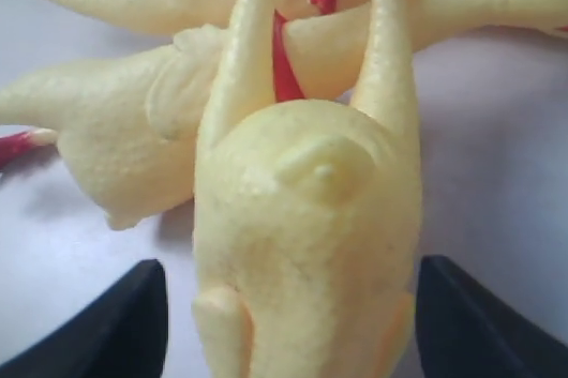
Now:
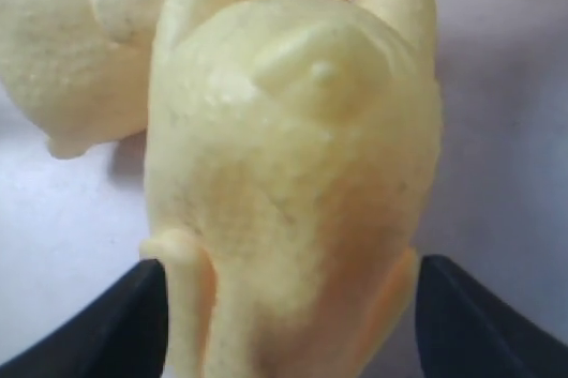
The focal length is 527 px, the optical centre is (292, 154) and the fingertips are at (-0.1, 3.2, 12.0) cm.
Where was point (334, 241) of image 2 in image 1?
[342, 293]
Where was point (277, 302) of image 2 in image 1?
[301, 343]
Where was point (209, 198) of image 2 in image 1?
[246, 264]
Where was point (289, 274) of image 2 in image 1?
[310, 320]
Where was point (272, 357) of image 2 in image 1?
out of view
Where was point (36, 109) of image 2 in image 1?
[101, 194]
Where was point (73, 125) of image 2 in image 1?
[130, 204]
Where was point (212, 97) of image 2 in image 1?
[245, 190]
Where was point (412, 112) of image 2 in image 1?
[393, 192]
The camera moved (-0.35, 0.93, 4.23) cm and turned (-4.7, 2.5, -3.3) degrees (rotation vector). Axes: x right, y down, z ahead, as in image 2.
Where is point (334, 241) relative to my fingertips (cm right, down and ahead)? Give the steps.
Same point in image 1: (342, 293)
Lens distortion: small
Corrected for the turn = (342, 293) rotated by (4.7, -2.5, 3.3) degrees = (312, 249)
Shift in x = 312 - 334 = -22 px
Pixels from centre = 312 - 292 = 20 px
Depth = (focal length * move right - pixels from centre * move ahead) / shift = (527 * (-0.35) - 20 * 4.23) / (-22) = (-184.45 - 84.6) / (-22) = -269.05 / (-22) = 12.2 cm
Right of the camera = (x - centre x) * depth / focal length = (334 - 292) * 12.2 / 527 = 1.0 cm
Down from the camera = (y - centre y) * depth / focal length = (241 - 154) * 12.2 / 527 = 2.0 cm
From the fingertips = (right, down, depth) - fingertips = (1.0, 2.0, 12.2) - (-0.1, 3.2, 12.0) = (1.1, -1.2, 0.2) cm
Would the fingertips close on that exact spot? maybe
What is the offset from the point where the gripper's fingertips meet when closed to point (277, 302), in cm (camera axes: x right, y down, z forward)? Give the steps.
Same point in image 1: (301, 343)
Lens distortion: small
Corrected for the turn = (301, 343) rotated by (4.7, -2.5, 3.3) degrees = (269, 295)
Shift in x = 269 - 277 = -8 px, too small to triangulate
Depth: about 12.8 cm
Right of the camera = (x - centre x) * depth / focal length = (277 - 292) * 12.8 / 527 = -0.4 cm
Down from the camera = (y - centre y) * depth / focal length = (302 - 154) * 12.8 / 527 = 3.6 cm
From the fingertips = (right, down, depth) - fingertips = (-0.4, 3.6, 12.8) - (-0.1, 3.2, 12.0) = (-0.3, 0.4, 0.8) cm
Would the fingertips close on that exact spot? maybe
